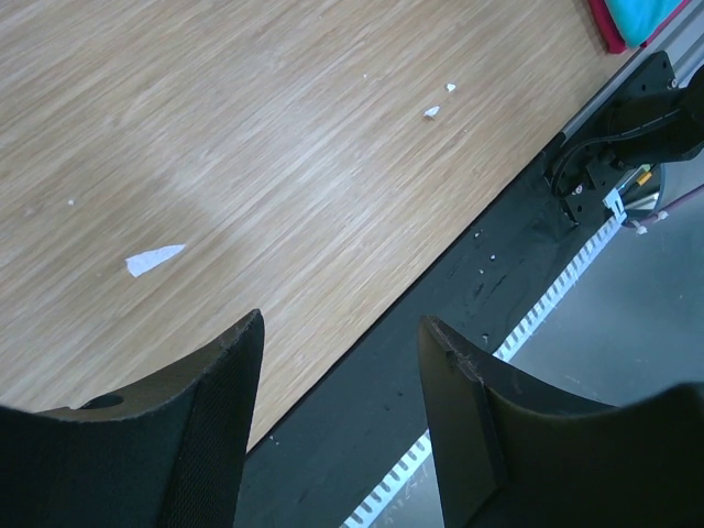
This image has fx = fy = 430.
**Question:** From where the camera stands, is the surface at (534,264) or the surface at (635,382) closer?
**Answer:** The surface at (534,264).

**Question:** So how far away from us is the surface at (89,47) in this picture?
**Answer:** Approximately 23.9 cm.

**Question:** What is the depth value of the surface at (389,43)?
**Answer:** Approximately 31.7 cm.

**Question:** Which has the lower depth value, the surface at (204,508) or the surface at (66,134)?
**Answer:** The surface at (204,508).

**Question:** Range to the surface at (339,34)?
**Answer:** Approximately 29.9 cm.

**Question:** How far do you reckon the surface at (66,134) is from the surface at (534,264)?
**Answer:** Approximately 37.4 cm.

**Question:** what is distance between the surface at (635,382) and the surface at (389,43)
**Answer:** Approximately 45.7 cm.

